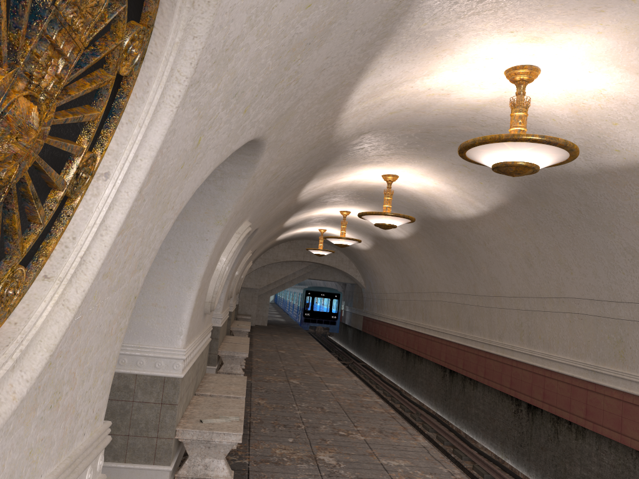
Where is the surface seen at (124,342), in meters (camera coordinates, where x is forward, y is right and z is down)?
(4.99, -1.76, 0.93)

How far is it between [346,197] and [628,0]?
339 inches

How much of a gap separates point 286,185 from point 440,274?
7.69 metres

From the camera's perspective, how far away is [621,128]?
5.41 metres

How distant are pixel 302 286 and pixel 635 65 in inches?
1163

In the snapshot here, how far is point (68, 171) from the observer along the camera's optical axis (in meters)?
1.14

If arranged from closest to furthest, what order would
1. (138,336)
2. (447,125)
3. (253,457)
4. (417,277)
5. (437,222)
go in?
(138,336), (253,457), (447,125), (437,222), (417,277)

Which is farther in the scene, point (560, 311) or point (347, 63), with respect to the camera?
point (560, 311)

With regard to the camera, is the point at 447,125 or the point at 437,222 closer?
the point at 447,125

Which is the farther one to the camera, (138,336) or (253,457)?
(253,457)

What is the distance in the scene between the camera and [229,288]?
39.8ft

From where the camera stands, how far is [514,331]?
10.5 m

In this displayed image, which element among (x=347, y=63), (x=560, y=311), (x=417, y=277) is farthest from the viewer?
(x=417, y=277)

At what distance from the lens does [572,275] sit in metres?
8.30

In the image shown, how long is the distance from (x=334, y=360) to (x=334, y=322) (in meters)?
14.5

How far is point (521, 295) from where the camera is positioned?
10104 millimetres

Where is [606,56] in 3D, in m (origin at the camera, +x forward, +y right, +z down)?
(4.45, 2.31, -1.47)

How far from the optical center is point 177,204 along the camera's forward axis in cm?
248

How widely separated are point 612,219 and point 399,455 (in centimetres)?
389

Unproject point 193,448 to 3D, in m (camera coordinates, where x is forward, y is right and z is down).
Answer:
(5.10, -1.17, 1.93)

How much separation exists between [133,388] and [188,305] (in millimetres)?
879

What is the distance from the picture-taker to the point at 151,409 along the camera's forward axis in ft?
16.3

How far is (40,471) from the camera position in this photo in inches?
64.3
